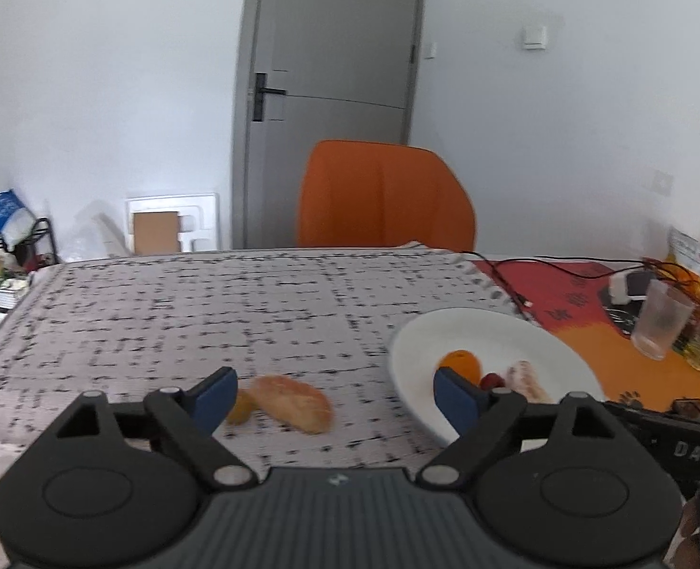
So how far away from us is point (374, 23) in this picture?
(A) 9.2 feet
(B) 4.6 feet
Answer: B
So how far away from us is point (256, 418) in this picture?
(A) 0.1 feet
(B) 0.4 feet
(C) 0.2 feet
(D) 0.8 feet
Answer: D
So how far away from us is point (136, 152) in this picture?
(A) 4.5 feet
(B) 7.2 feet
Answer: A
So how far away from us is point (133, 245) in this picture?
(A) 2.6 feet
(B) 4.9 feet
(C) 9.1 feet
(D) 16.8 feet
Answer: B
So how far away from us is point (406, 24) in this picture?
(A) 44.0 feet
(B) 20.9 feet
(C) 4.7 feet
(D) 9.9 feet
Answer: C
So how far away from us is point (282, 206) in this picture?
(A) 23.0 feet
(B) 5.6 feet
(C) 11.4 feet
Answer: B
